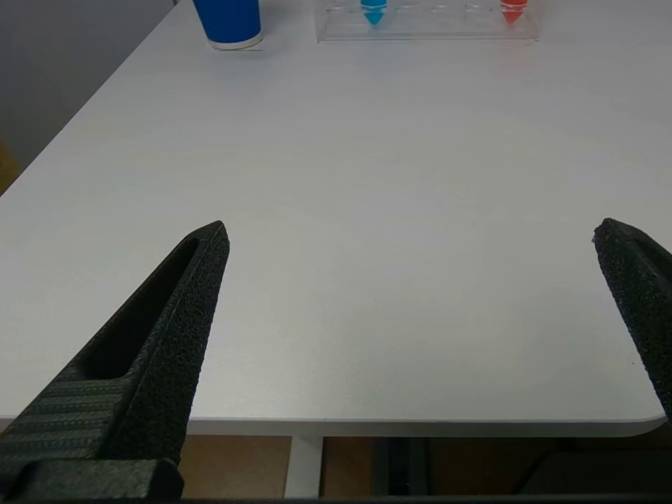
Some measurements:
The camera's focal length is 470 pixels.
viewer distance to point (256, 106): 439 millimeters.
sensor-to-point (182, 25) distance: 550 millimeters.
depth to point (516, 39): 474 millimeters.
